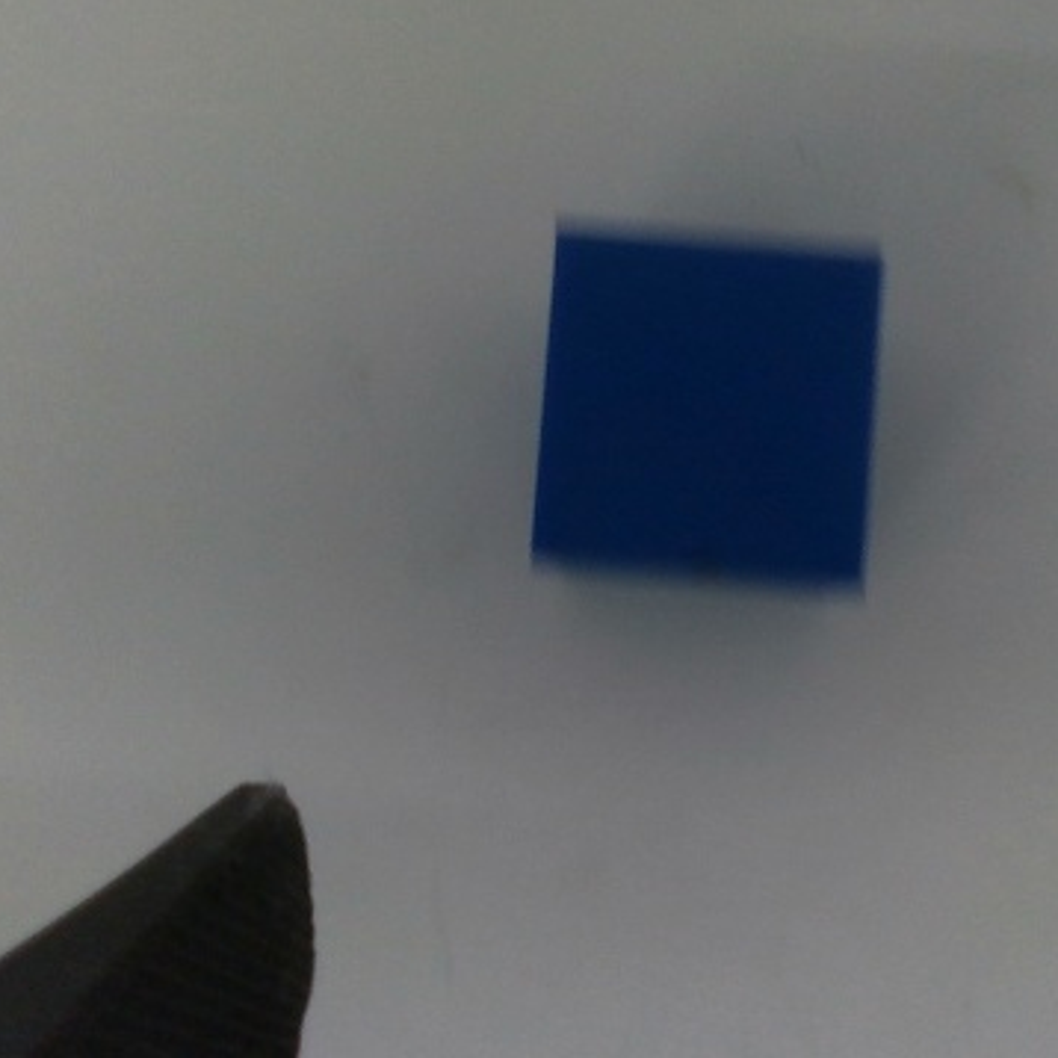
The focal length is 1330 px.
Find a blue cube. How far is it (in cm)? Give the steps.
Location: (707, 432)
Endpoints: (696, 573), (722, 243)
Size in the image = sqrt((722 - 696)^2 + (573 - 243)^2) = 331 px
Physical size: about 4.9 cm
Distance = focal length * physical size / size in the image = 1330 * 4.9 / 331 = 19.7 cm
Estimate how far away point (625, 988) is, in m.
0.24
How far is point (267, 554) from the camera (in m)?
0.25
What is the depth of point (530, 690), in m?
0.25
